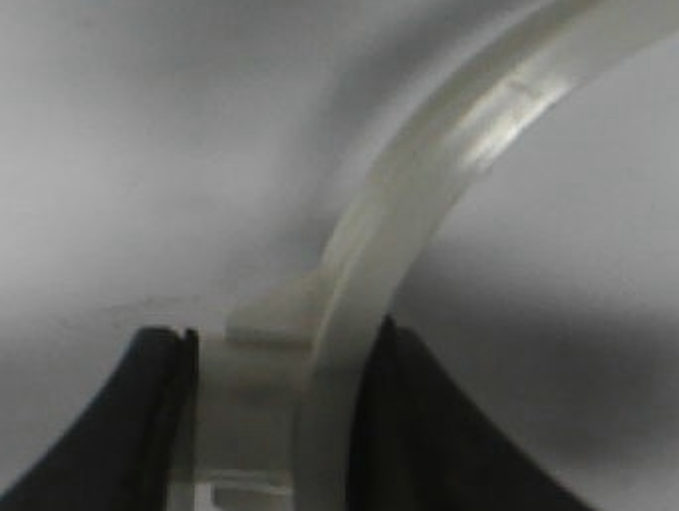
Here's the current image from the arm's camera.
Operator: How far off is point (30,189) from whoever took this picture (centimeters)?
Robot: 14.7cm or so.
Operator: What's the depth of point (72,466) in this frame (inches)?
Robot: I'd estimate 3.4in.
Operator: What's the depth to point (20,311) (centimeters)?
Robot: Its depth is about 15.2cm.
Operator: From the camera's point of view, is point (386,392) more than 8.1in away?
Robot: nope
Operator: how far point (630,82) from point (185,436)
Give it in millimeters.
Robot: Close to 95mm.
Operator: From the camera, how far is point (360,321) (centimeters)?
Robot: Estimated at 11.3cm.
